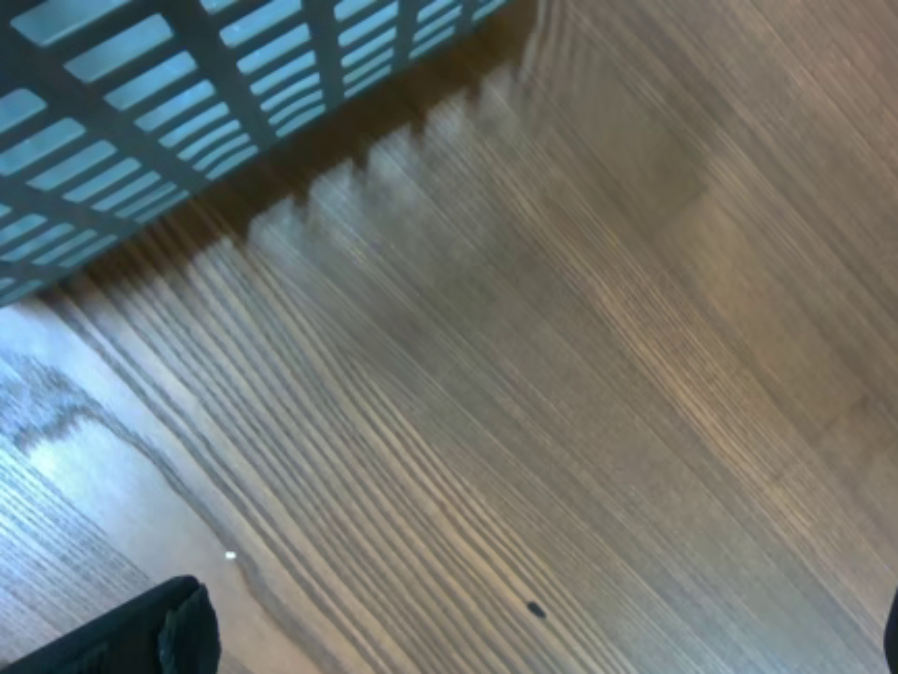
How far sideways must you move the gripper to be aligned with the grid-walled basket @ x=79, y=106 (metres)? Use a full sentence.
The off-center distance of the grid-walled basket @ x=79, y=106 from the gripper centerline is 0.127 metres left.
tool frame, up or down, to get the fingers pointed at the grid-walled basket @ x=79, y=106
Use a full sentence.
In the gripper's frame, pointing straight at the grid-walled basket @ x=79, y=106 requires the gripper to move up.
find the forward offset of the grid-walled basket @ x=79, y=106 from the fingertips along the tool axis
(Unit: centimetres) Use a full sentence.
Along the tool axis, the grid-walled basket @ x=79, y=106 sits beyond the tool tip by 12.2 centimetres.
